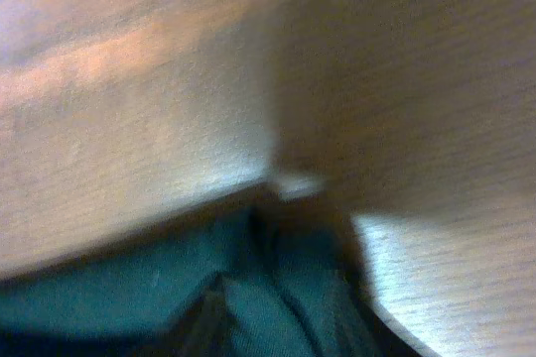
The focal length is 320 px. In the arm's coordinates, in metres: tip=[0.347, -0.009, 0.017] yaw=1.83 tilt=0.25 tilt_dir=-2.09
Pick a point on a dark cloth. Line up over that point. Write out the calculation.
Dark cloth: pixel (233, 291)
Where the gripper would land: (287, 256)
Error right in the picture ≈ -0.021 m
Error up in the picture ≈ -0.018 m
Picture right, in the arm's axes = (cos(yaw), sin(yaw)) = (cos(1.83), sin(1.83)) = (-0.256, 0.967)
Picture up, in the arm's axes = (-sin(yaw), cos(yaw)) = (-0.967, -0.256)
Move = error right × picture right + error up × picture up = -0.021 × (-0.256, 0.967) + (-0.018) × (-0.967, -0.256) = (0.023, -0.016) m
New position = tip + move = (0.347, -0.009) + (0.023, -0.016) = (0.370, -0.025) m
Length of the move = √(0.023² + (-0.016)²) = 0.028 m
Lined up already (within 0.02 m)? 0.028 ≥ 0.02, so no
